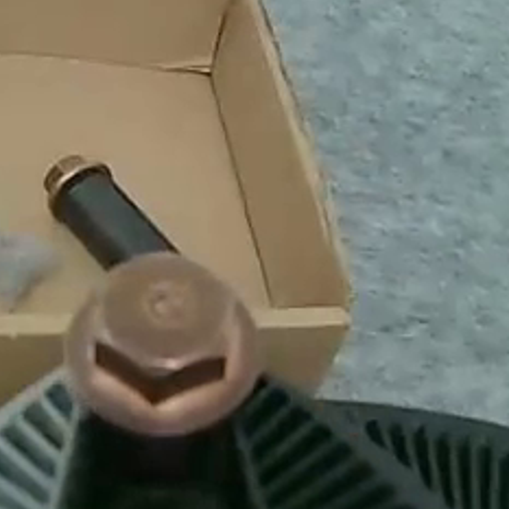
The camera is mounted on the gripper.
Width-wise, the copper-coloured hex-head bolt near 162,341 comes in at 2.1 centimeters.
Along the camera's viewing axis, the copper-coloured hex-head bolt near 162,341 is 11.2 centimeters out.
